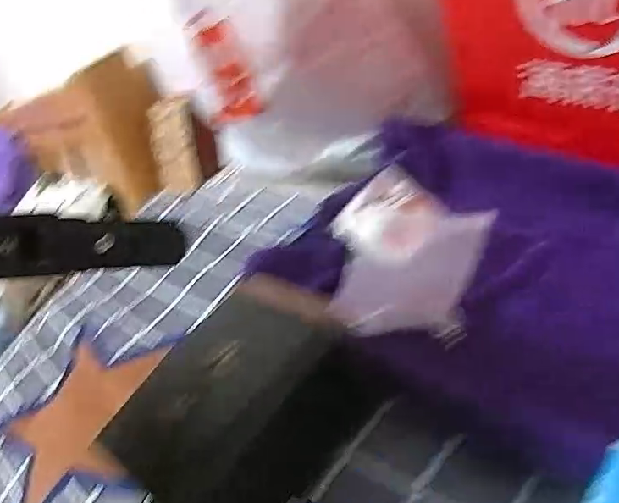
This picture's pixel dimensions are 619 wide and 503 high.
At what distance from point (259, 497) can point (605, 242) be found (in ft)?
0.844

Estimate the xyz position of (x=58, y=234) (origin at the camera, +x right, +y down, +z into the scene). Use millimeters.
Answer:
(-81, -9, 153)

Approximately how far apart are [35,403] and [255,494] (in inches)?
10.30

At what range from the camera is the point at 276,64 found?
38.1cm

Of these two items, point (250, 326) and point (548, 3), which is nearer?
point (250, 326)

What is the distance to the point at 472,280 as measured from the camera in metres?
0.306

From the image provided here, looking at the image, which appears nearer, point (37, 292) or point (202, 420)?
point (202, 420)

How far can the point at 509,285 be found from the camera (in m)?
0.292

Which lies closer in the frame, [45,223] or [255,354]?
[45,223]

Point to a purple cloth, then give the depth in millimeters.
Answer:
[583, 306], 262 millimeters

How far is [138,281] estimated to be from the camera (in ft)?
1.478

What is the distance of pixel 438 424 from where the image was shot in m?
0.237

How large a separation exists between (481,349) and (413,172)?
17.4 cm

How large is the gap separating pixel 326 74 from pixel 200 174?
558 millimetres

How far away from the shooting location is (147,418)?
0.225 meters

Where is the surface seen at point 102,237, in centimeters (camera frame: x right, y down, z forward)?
(-7.5, -0.8, 17.8)

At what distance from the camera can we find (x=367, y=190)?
14.47 inches

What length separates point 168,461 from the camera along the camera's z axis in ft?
0.656

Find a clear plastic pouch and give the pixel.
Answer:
(406, 256)
